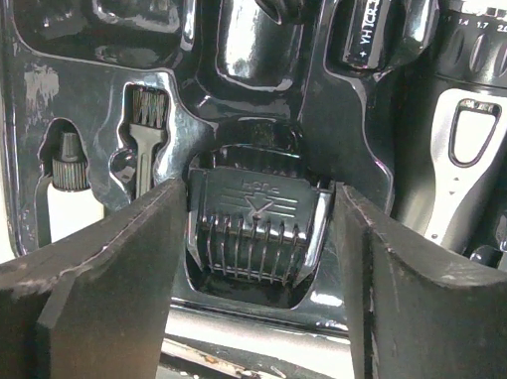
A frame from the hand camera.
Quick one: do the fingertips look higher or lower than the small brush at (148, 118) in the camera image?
lower
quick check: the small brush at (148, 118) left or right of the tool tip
left
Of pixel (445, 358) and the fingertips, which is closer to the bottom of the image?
pixel (445, 358)
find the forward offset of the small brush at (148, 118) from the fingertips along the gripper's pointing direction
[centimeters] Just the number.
1.9
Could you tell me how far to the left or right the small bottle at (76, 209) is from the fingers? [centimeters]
left by 7.2
